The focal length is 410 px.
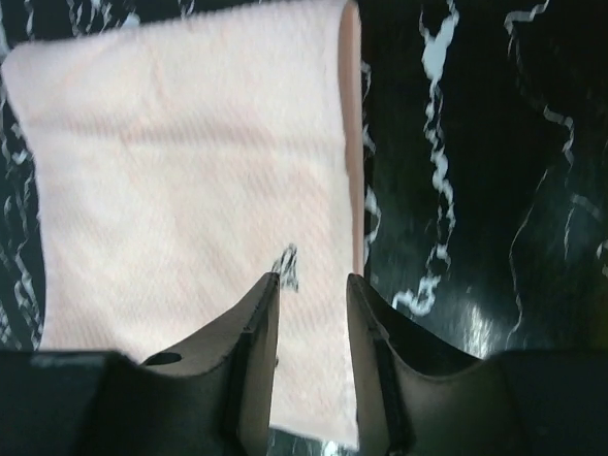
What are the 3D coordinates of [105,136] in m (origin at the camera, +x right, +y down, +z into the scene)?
(-0.131, -0.060, 0.270)

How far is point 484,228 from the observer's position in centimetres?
19.6

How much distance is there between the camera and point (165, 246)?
10.81 inches

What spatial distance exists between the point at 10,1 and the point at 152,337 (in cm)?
26.2

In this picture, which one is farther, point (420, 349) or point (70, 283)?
point (70, 283)

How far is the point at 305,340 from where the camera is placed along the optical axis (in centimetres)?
24.8

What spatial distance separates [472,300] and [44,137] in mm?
303

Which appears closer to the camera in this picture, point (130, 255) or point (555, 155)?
point (555, 155)

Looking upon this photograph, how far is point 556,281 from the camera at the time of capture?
0.615 ft

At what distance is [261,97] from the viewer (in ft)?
0.717

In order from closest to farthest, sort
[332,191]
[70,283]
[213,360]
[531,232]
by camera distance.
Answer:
[213,360] < [531,232] < [332,191] < [70,283]

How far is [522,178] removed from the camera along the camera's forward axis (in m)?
0.185

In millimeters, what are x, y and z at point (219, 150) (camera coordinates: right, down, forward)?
(-49, -45, 237)

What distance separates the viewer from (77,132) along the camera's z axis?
0.912 feet

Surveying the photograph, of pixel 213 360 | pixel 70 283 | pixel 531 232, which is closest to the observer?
pixel 213 360

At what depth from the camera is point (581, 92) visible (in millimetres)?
169

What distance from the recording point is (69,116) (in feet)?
0.910

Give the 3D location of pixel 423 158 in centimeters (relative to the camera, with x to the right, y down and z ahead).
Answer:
(6.0, -3.5, 20.1)

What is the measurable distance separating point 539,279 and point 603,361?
0.596 feet

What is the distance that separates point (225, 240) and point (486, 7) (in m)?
0.185

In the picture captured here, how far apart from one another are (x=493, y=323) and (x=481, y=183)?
0.073 metres

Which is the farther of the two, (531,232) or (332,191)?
(332,191)

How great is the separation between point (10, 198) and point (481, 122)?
1.199 ft
